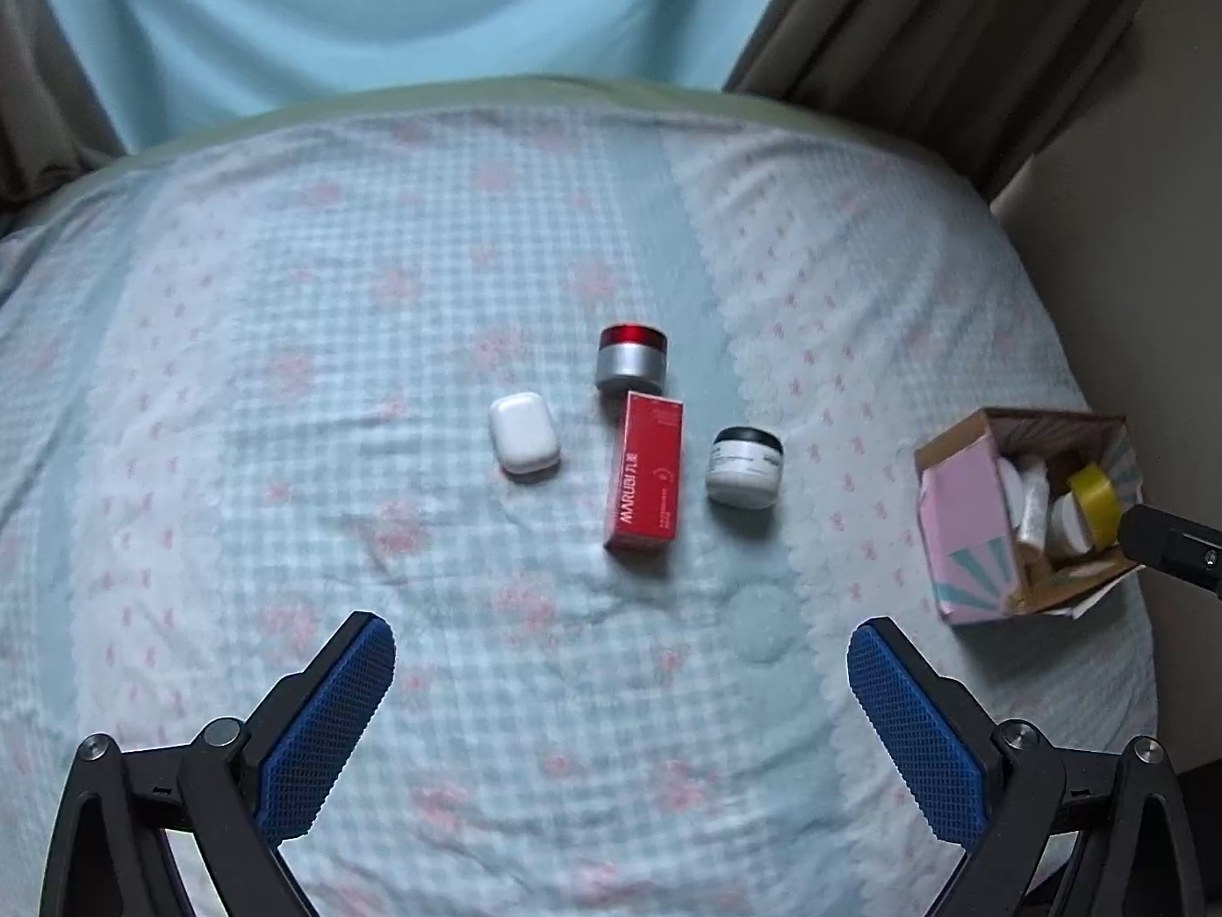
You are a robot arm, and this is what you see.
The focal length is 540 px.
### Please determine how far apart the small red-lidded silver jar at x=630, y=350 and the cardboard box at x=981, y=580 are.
around 339 millimeters

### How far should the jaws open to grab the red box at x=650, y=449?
around 43 millimeters

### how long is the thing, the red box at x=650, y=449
around 108 millimeters

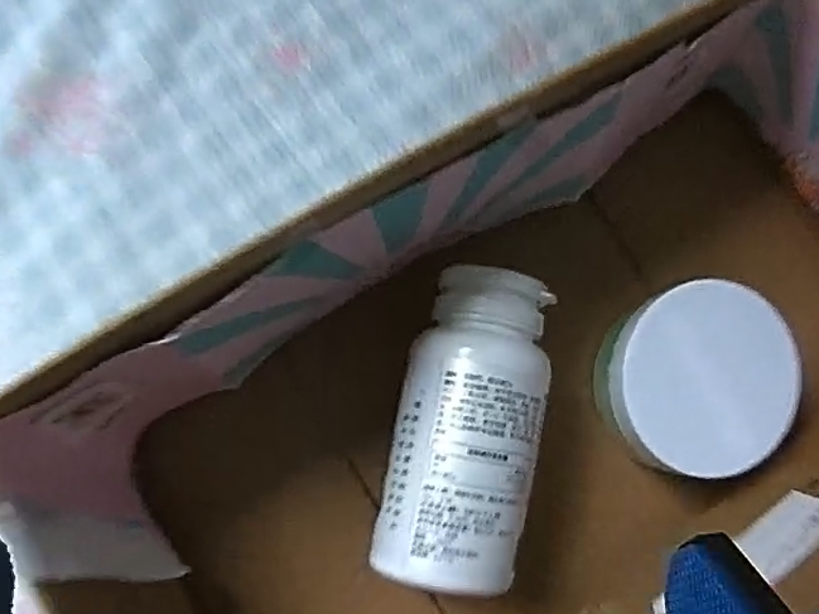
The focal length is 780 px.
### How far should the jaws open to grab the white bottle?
around 46 millimeters

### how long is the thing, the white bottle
around 106 millimeters

